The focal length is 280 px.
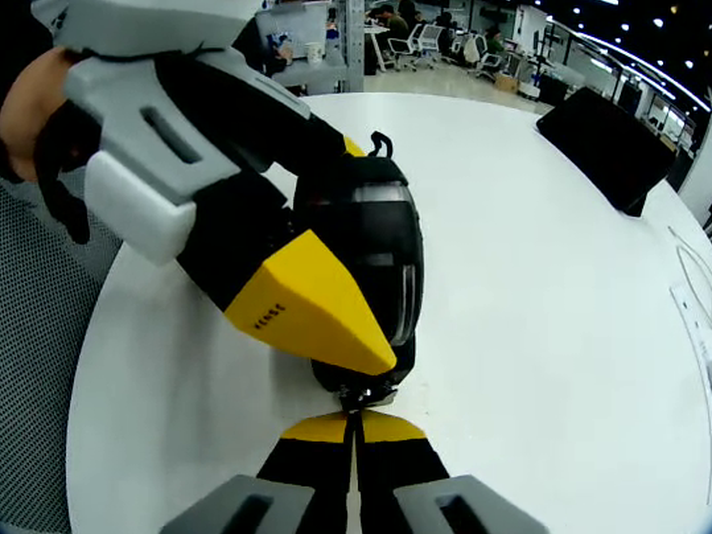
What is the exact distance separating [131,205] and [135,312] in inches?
6.06

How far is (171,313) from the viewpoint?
0.493 feet

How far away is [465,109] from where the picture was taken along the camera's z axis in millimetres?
383

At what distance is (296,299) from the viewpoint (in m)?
0.07

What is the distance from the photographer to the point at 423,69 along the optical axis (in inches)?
147.99

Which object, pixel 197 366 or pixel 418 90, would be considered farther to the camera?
pixel 418 90

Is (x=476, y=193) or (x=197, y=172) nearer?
(x=197, y=172)

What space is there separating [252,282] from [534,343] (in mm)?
155

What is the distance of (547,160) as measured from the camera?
29.0 centimetres

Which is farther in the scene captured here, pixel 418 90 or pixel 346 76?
pixel 418 90

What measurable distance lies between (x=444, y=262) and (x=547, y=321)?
80mm

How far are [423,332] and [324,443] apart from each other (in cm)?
8.5

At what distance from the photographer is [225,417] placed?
114 mm

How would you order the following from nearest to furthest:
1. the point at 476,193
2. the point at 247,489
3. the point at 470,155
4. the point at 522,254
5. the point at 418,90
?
the point at 247,489, the point at 522,254, the point at 476,193, the point at 470,155, the point at 418,90

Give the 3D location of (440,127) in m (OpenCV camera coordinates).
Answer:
(0.109, -0.179, 0.318)

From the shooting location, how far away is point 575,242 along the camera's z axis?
19.3 centimetres

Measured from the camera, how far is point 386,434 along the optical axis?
81mm

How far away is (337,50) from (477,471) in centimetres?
137.2

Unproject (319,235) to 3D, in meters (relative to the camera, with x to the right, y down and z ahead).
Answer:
(-0.011, -0.009, 0.082)

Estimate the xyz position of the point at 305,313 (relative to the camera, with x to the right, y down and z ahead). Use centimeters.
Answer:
(-1.3, 1.2, 6.9)

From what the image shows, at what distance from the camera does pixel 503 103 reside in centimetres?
282.3

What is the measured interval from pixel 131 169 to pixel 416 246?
0.257 ft

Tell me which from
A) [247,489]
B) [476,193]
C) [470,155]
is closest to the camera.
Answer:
[247,489]
